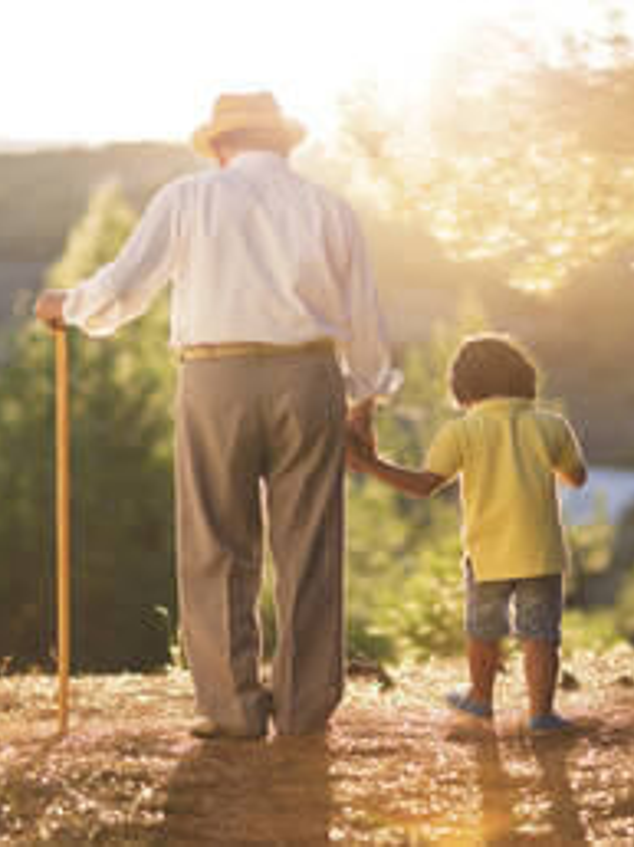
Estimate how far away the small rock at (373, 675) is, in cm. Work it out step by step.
Edge pixels: (345, 664), (395, 684)
Real span ≈ 22.1 cm
Apparent span = √((395 − 345)² + (684 − 664)²) = 54 px
Focal length ≈ 1650 px
Depth = focal length × real span ÷ apparent span = 1650 × 22.1 ÷ 54 = 675.3 cm
